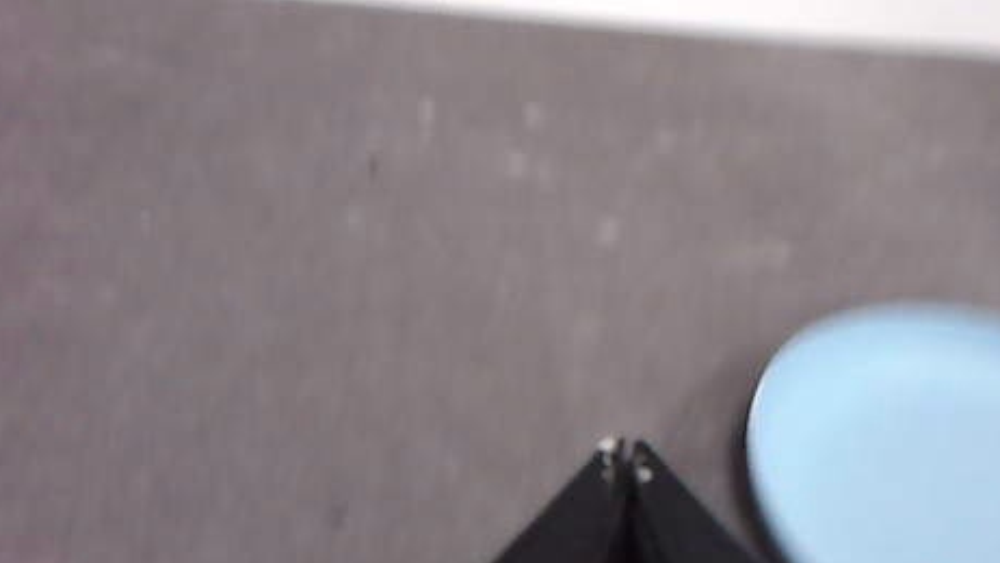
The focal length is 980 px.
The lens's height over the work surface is 233 mm.
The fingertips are 143 mm off the work surface.
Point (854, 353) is 23 mm above the work surface.
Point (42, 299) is 0 mm above the work surface.
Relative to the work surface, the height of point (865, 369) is 19 mm.
